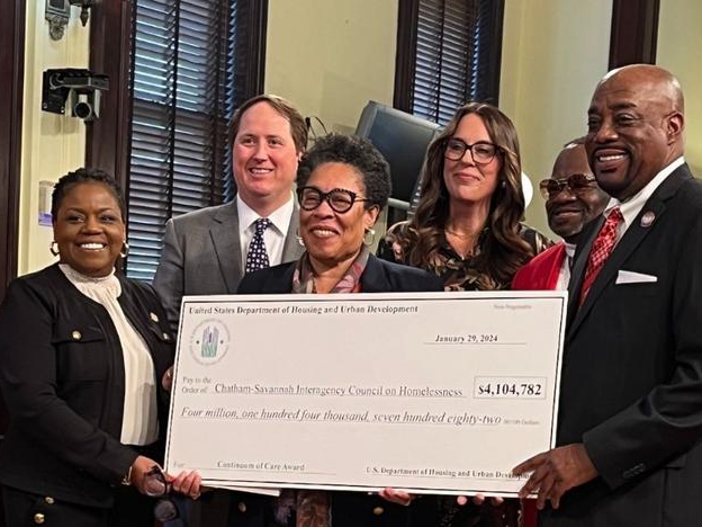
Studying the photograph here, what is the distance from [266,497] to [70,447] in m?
0.46

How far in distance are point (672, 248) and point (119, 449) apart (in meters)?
1.27

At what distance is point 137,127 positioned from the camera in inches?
199

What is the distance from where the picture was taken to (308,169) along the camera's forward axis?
2502 millimetres

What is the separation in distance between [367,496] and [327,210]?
2.03 feet

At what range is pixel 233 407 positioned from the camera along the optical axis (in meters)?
2.40

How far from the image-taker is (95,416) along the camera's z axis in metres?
2.55

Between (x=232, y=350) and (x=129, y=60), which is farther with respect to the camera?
(x=129, y=60)

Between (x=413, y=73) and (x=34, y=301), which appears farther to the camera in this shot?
(x=413, y=73)

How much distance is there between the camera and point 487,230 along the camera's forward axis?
2.92m

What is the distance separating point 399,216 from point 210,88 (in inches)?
62.2

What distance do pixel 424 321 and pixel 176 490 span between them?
2.13 ft

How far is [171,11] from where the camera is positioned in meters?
5.24

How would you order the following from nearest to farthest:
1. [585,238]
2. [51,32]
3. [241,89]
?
1. [585,238]
2. [51,32]
3. [241,89]

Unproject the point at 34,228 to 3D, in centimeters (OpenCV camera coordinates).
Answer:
(-121, -14, 424)

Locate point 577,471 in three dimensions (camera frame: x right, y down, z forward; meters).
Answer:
(0.41, 0.37, 1.98)

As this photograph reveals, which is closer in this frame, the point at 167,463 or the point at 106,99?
the point at 167,463

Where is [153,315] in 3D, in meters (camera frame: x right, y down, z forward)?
(-0.50, 0.13, 2.79)

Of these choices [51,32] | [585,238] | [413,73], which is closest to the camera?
[585,238]

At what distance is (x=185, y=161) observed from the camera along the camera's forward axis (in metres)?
5.38

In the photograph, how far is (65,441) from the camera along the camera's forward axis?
246 cm

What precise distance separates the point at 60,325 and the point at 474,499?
3.39ft

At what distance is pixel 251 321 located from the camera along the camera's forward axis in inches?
95.6
